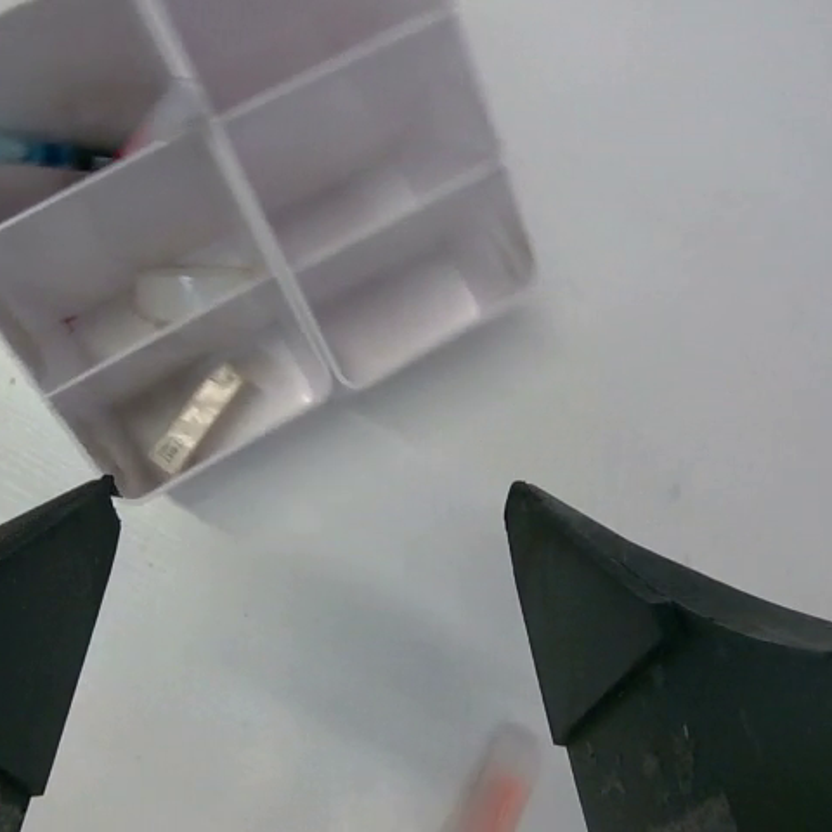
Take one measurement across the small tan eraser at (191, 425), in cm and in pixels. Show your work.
Real size ≈ 5.3 cm
Edge pixels: (160, 467), (233, 370)
Size in the image = √((233 − 160)² + (467 − 370)²) = 121 px
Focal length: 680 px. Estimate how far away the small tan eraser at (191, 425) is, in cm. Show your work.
Distance = focal length × real size / size in the image = 680 × 5.3 / 121 = 29.8 cm
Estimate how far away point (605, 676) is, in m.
0.094
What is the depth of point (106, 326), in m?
0.325
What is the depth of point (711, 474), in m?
0.346
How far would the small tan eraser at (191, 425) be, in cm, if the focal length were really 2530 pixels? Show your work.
Distance = focal length × real size / size in the image = 2530 × 5.3 / 121 = 110.8 cm
